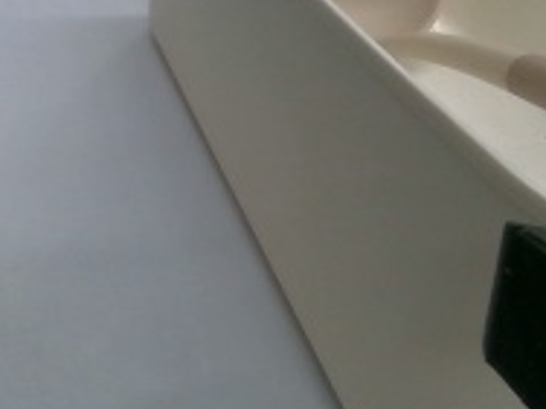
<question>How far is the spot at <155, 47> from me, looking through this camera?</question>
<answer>0.301 m.</answer>
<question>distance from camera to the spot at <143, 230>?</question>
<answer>0.212 m.</answer>
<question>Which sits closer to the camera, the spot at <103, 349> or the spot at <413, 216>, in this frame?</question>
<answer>The spot at <413, 216>.</answer>
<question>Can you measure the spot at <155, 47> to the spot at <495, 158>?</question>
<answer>0.218 m.</answer>
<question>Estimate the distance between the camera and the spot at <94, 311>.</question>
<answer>0.182 m.</answer>
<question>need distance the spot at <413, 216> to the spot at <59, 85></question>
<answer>0.178 m.</answer>
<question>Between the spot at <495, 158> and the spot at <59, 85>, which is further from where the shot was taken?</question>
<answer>The spot at <59, 85>.</answer>
